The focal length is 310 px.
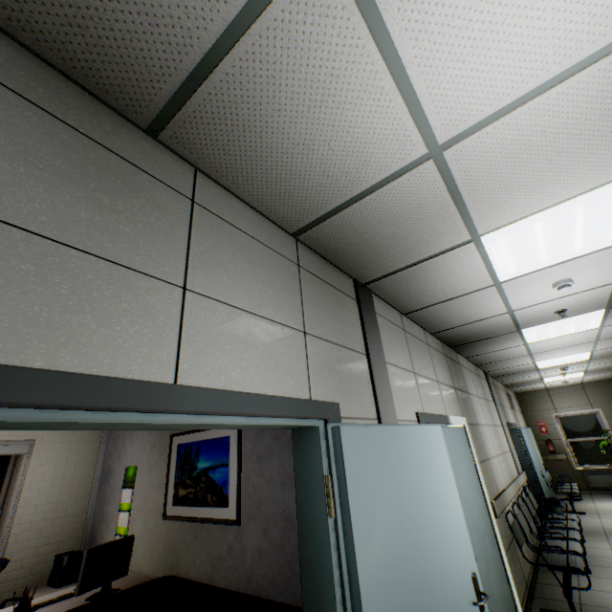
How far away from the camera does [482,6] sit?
3.53 feet

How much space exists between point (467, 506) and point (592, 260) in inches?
105

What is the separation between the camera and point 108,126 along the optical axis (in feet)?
4.11

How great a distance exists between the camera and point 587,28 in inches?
45.7

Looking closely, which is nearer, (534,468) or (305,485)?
(305,485)

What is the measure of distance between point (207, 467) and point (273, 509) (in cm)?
100

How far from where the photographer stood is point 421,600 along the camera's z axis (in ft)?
5.41

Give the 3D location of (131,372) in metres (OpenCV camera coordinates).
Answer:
(-0.57, 0.22, 1.01)

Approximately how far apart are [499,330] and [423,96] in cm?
406

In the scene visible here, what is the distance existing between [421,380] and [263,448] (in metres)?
1.81

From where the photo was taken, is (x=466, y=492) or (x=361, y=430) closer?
(x=361, y=430)

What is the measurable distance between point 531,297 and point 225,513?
3.95 meters

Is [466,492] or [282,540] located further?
[466,492]

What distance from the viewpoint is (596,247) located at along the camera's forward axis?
259 centimetres

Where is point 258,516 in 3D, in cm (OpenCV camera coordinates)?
(-42, 186, 269)

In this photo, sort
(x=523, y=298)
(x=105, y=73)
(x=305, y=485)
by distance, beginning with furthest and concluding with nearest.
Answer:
(x=523, y=298), (x=305, y=485), (x=105, y=73)

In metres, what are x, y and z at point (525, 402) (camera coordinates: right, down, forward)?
(8.14, 3.57, 11.35)

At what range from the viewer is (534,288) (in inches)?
127

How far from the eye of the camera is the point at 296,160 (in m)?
1.58

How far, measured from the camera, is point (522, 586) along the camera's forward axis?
380cm

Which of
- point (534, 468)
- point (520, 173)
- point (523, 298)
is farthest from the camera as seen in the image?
point (534, 468)

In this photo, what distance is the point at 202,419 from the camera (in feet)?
3.76

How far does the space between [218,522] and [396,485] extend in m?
2.00
